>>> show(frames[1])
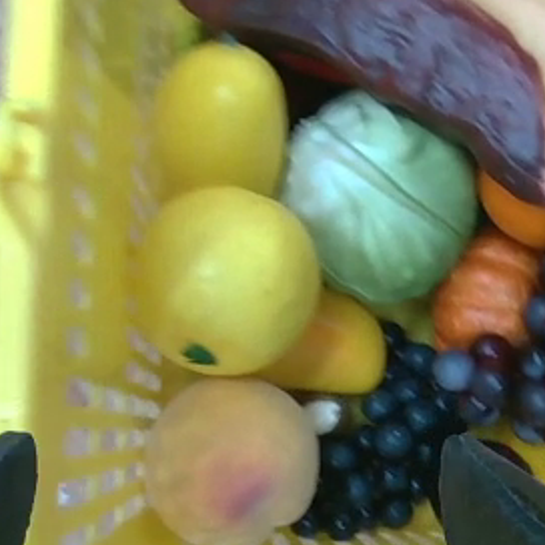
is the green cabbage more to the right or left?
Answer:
Right.
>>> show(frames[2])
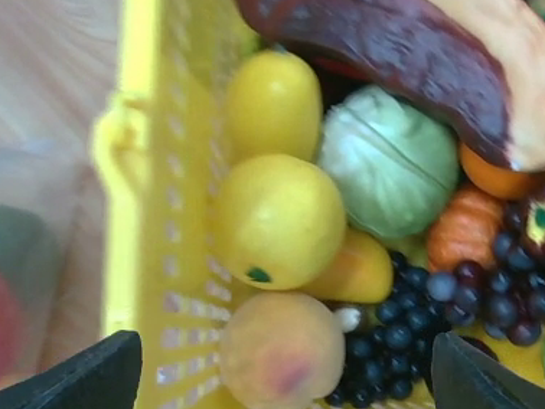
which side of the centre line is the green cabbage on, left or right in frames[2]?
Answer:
Right.
